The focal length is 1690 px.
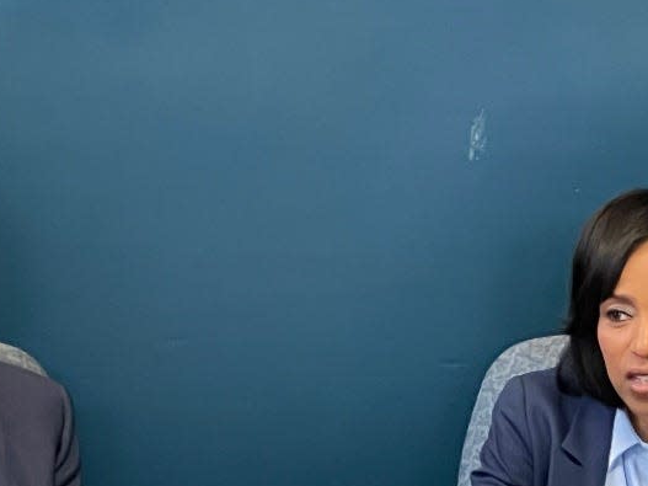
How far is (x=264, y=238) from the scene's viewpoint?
12.1 feet

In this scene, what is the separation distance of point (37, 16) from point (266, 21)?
487 millimetres

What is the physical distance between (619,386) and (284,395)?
84 cm

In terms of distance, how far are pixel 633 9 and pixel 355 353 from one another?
0.97 metres

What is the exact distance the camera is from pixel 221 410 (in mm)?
3721

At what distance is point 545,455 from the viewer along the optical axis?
322cm

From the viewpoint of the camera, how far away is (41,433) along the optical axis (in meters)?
3.30

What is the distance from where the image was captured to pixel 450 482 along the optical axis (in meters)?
3.79

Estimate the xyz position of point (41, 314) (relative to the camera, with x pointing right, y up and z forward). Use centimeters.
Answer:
(-62, -15, 365)

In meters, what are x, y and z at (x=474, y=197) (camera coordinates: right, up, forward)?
(0.33, 0.10, 3.72)

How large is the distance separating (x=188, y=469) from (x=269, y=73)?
2.93ft

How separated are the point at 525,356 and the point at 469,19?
0.74m

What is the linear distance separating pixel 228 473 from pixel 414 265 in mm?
623

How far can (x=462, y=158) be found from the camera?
3716 mm

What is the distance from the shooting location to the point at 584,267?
3256 mm

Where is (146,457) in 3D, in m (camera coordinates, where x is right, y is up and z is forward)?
(-0.39, -0.47, 3.72)

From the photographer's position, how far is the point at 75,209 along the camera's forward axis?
364 cm

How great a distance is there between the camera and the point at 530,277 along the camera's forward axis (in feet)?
12.3
